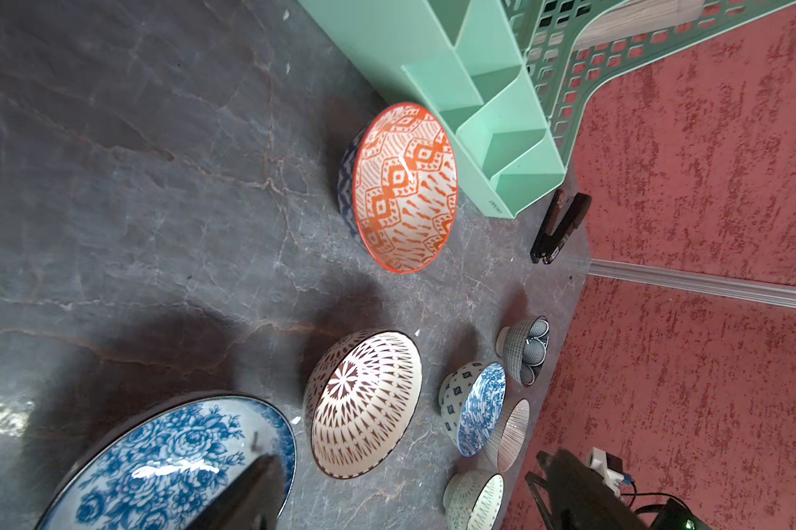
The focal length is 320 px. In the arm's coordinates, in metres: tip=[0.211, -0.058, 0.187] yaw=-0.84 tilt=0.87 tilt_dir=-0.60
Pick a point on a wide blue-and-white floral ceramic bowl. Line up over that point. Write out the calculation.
Wide blue-and-white floral ceramic bowl: at (157, 472)
Spot straight below the gripper: (206, 315)
Gap right in the image ~ -0.042 m
Gap up in the image ~ -0.079 m
Image right, in the arm's axes = (cos(yaw), sin(yaw)) = (cos(-0.84), sin(-0.84)) = (0.667, -0.745)
Image up, in the arm's axes = (-sin(yaw), cos(yaw)) = (0.745, 0.667)
Move = gap right * image right + gap up * image up = -0.042 * (0.667, -0.745) + (-0.079) * (0.745, 0.667) = (-0.087, -0.021) m
Goal = tip + move = (0.211, -0.058) + (-0.087, -0.021) = (0.124, -0.079) m
Distance to move = sqrt((-0.087)**2 + (-0.021)**2) = 0.089 m
Lined up before moving (within 0.02 m)? 0.089 >= 0.02, so no
